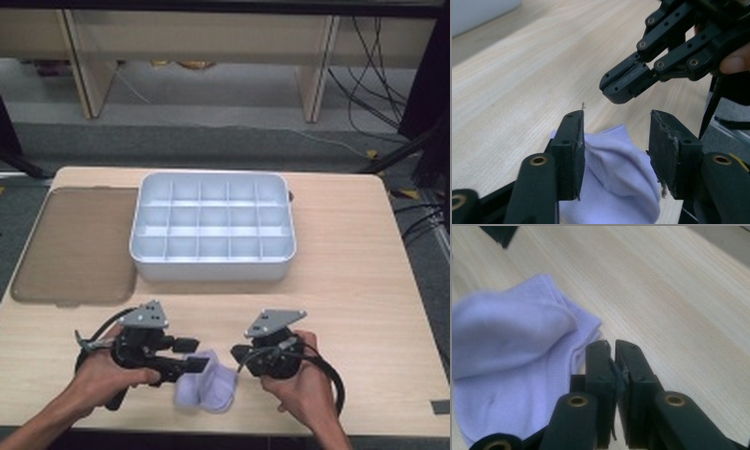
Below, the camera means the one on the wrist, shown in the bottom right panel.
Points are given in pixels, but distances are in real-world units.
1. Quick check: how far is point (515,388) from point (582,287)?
0.086 meters.
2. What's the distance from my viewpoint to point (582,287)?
0.182 meters.
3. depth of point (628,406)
0.071 meters.
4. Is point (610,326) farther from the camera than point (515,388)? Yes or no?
Yes.
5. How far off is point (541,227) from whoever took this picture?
0.213 meters.
